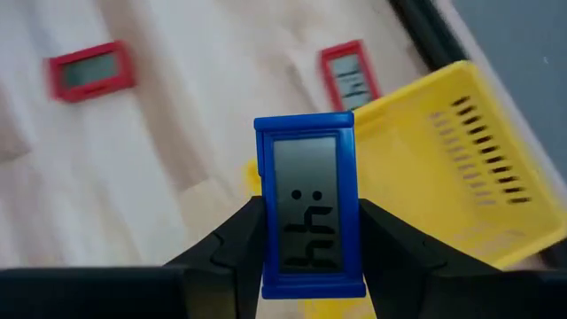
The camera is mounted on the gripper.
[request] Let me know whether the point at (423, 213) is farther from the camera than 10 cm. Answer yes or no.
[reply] Yes
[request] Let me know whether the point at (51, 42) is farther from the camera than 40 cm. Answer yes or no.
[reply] No
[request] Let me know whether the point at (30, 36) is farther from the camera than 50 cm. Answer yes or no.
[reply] No
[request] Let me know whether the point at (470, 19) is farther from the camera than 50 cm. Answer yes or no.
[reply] No
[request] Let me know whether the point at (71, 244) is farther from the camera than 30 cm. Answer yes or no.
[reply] No
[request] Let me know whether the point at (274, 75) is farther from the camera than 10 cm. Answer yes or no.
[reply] Yes
